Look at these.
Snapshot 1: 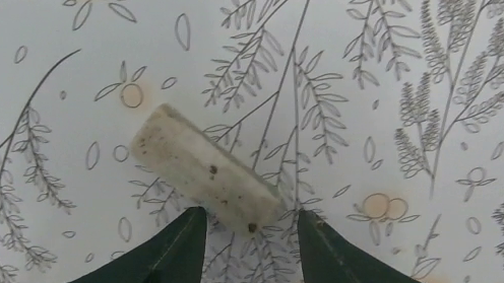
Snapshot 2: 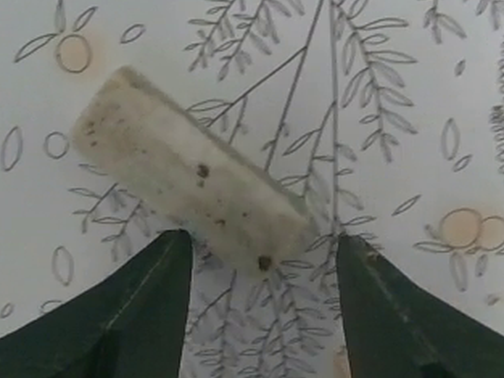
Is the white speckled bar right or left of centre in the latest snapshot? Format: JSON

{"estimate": "left"}

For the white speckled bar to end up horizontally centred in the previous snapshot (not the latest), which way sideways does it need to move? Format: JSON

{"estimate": "right"}

